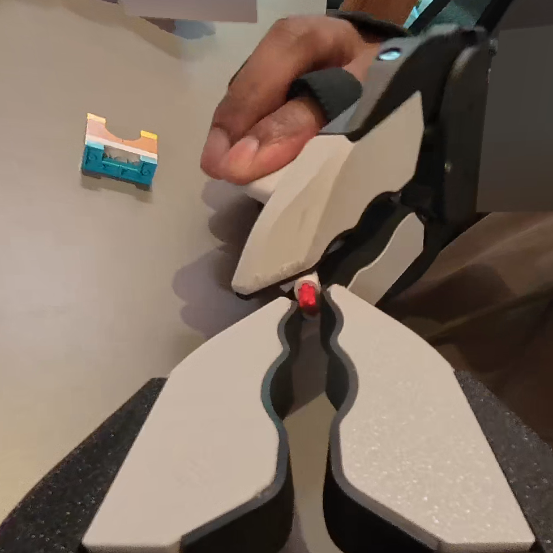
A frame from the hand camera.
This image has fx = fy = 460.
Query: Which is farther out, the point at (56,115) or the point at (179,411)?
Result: The point at (56,115).
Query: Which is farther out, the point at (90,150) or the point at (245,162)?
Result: The point at (90,150).
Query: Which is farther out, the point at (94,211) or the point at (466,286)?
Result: The point at (466,286).
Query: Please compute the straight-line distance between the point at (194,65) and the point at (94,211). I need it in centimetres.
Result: 18.5 cm.
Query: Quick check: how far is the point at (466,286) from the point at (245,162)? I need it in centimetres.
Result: 16.3 cm.
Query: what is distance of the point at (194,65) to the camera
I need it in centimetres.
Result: 35.9 cm.
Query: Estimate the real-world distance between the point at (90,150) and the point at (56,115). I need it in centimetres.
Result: 4.1 cm.
